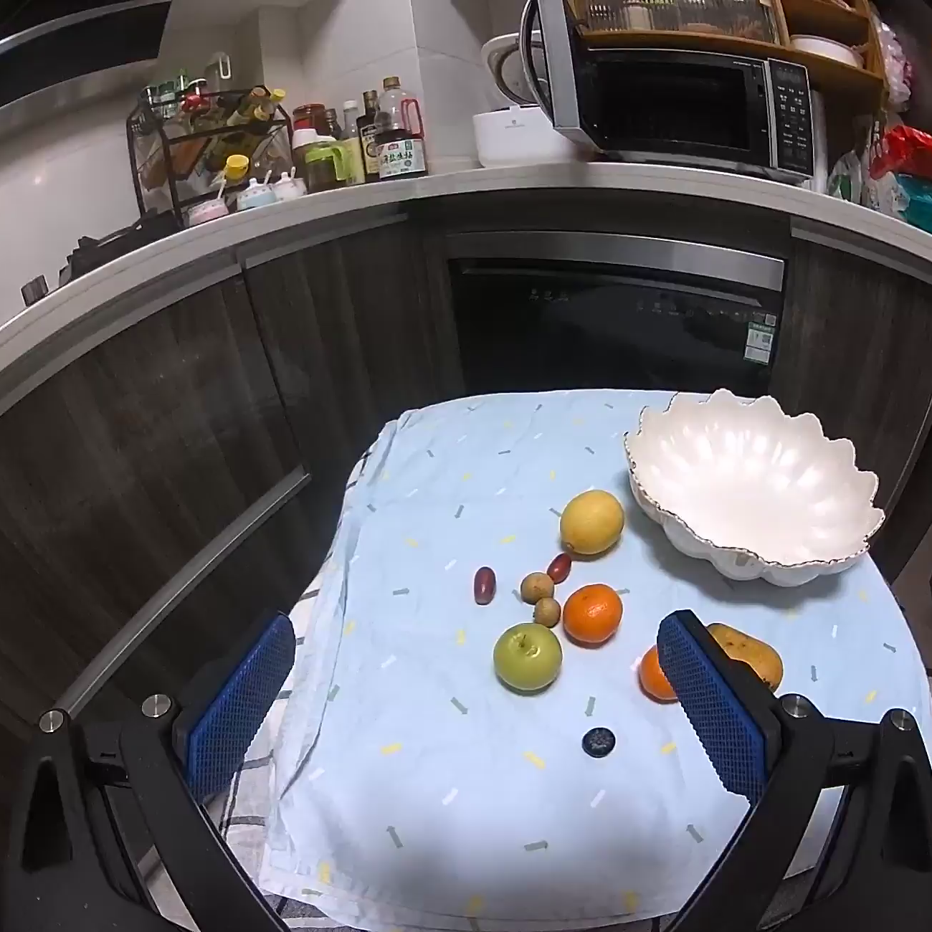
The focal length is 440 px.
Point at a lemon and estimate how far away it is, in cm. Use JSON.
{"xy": [594, 515], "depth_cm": 36.8}
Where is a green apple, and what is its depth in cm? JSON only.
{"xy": [526, 655], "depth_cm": 27.7}
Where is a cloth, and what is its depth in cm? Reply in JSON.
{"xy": [435, 797], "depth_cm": 23.5}
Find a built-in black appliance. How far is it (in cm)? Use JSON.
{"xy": [550, 309], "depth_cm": 71.4}
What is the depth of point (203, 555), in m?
0.52
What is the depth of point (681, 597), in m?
0.34
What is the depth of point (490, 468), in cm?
50.4
